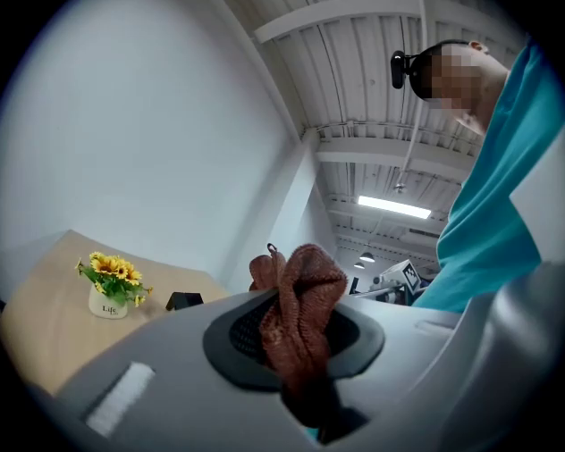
**Question:** Tell me the distance between the camera and the phone at (184, 301). A rough figure will do. Use a full sentence.
**Answer:** The distance from the camera to the phone at (184, 301) is 14 inches.

**Question:** In this picture, how far from the camera is the spot at pixel (223, 200)? A rough figure will do. Use a full sentence.
**Answer:** The distance between the camera and the spot at pixel (223, 200) comes out to 39 inches.

**Question:** How far are the spot at pixel (223, 200) and the phone at (184, 301) from each other? A rough figure will do. Use a full sentence.
**Answer:** From the spot at pixel (223, 200) to the phone at (184, 301) it is 31 inches.

**Question:** Guess how far the spot at pixel (286, 129) is from the lens. A rough figure will do. Use a full sentence.
**Answer:** The camera sees the spot at pixel (286, 129) at a depth of 54 inches.

**Question:** For this image, determine the depth of the spot at pixel (259, 208). A rough figure will do. Use a full sentence.
**Answer:** Along the camera's viewing axis, the spot at pixel (259, 208) is 54 inches out.

**Question:** How far does the camera sit from the spot at pixel (275, 101)? A rough figure will do. Use a full sentence.
**Answer:** The spot at pixel (275, 101) has a depth from the camera of 43 inches.

**Question:** Estimate the distance between the camera and the spot at pixel (206, 214). A rough figure will do. Use a full sentence.
**Answer:** The depth of the spot at pixel (206, 214) is 36 inches.

